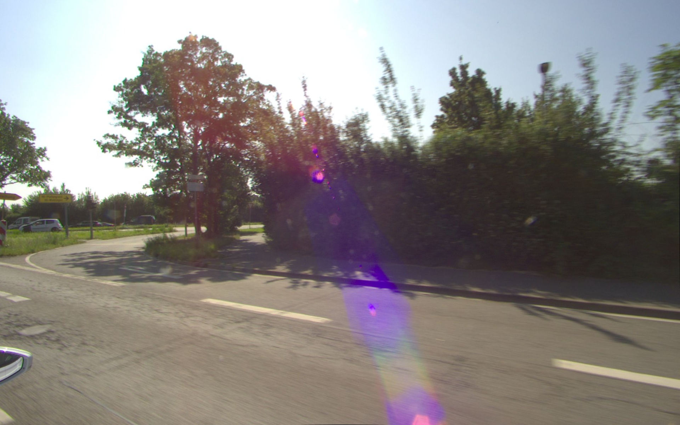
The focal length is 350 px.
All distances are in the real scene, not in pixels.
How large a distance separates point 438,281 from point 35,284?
32.4 ft

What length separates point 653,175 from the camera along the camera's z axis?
7472 millimetres

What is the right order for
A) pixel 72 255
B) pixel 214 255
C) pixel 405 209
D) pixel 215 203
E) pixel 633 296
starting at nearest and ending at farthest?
pixel 633 296, pixel 405 209, pixel 214 255, pixel 72 255, pixel 215 203

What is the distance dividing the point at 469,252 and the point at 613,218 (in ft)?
11.4

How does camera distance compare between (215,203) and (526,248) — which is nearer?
(526,248)

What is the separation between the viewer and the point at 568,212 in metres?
8.55

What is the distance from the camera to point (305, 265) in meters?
11.2

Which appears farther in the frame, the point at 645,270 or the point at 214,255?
the point at 214,255

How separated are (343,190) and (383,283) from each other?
480 cm

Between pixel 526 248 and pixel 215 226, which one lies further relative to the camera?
pixel 215 226

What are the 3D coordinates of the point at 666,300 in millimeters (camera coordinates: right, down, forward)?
(5938, 1422, 6325)

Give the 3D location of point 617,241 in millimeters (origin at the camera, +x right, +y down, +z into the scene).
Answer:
(6452, 499, 8108)

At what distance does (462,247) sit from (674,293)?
14.7ft

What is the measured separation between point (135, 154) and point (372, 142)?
18292 millimetres

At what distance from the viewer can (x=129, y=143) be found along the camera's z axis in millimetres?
23848

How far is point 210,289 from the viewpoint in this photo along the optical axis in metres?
8.08

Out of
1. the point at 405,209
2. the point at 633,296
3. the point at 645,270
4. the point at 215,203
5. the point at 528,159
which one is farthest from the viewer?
the point at 215,203

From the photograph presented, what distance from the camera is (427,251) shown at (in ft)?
35.7

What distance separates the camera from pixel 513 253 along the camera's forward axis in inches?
365

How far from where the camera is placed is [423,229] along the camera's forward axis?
10.4m

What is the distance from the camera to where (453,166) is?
32.8 feet

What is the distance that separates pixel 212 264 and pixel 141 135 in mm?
16731

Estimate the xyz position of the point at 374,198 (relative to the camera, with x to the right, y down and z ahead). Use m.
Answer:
(1.09, -0.63, 11.12)
